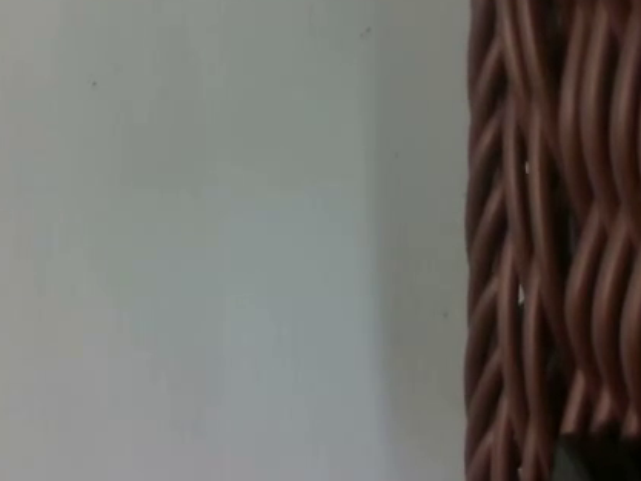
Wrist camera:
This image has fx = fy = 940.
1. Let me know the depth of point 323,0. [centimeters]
About 26.1 cm.
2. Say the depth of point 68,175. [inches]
About 9.2 in.
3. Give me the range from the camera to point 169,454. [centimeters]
About 25.9 cm.
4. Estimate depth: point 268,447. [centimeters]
About 27.4 cm.
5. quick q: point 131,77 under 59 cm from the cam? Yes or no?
Yes.
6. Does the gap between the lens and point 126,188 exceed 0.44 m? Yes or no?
No.
